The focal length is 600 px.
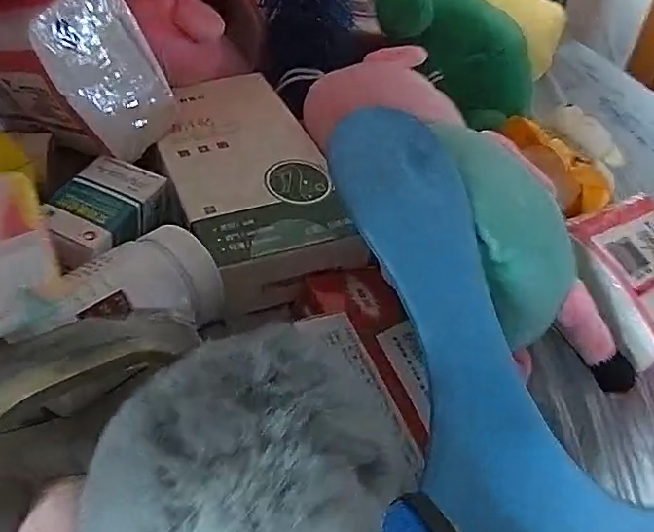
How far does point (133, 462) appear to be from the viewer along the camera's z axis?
0.139 meters

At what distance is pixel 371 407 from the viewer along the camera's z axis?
0.537 ft

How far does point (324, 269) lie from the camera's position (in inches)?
10.61

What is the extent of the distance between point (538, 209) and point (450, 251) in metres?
0.063

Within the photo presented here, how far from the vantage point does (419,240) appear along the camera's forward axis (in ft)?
0.676

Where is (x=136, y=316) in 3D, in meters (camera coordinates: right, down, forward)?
(-0.062, 0.016, 0.188)

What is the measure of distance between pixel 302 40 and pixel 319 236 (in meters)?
0.158

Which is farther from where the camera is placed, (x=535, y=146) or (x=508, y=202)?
(x=535, y=146)

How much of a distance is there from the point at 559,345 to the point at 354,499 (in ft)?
0.701

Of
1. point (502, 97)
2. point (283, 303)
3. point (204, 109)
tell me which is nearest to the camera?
point (283, 303)

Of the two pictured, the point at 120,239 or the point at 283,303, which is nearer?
the point at 120,239

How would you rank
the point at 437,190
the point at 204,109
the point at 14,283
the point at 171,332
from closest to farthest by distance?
the point at 14,283
the point at 171,332
the point at 437,190
the point at 204,109

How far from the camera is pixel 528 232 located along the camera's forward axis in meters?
0.229

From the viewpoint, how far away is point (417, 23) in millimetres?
357

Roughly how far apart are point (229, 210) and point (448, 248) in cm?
10.3

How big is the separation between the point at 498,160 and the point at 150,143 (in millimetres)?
165

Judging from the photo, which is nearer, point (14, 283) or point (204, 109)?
point (14, 283)

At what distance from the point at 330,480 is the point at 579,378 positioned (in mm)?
213

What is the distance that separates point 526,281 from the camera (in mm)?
223

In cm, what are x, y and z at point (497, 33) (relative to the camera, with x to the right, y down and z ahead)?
(12.4, -15.5, 37.6)

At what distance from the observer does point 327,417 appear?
0.150 m

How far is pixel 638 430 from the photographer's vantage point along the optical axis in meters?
0.286

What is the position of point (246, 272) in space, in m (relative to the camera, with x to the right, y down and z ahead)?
(-0.033, 0.003, 0.246)
